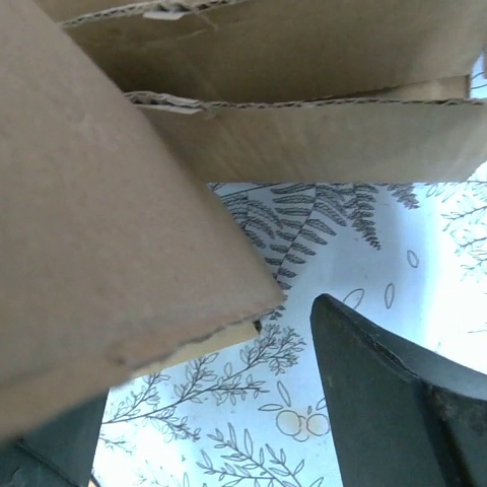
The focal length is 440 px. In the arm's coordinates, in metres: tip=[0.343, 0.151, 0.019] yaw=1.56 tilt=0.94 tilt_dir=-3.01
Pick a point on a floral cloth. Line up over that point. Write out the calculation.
Floral cloth: pixel (485, 264)
Where the gripper would land: (223, 299)
Error right in the picture ≈ 0.092 m
Error up in the picture ≈ 0.012 m
Picture right, in the arm's axes = (cos(yaw), sin(yaw)) = (cos(1.56), sin(1.56)) = (0.011, 1.000)
Picture up, in the arm's axes = (-sin(yaw), cos(yaw)) = (-1.000, 0.011)
Move = error right × picture right + error up × picture up = 0.092 × (0.011, 1.000) + 0.012 × (-1.000, 0.011) = (-0.011, 0.092) m
New position = tip + move = (0.343, 0.151) + (-0.011, 0.092) = (0.332, 0.243) m
Distance to move = √((-0.011)² + 0.092²) = 0.093 m
Lined up already (within 0.02 m)? 0.093 ≥ 0.02, so no
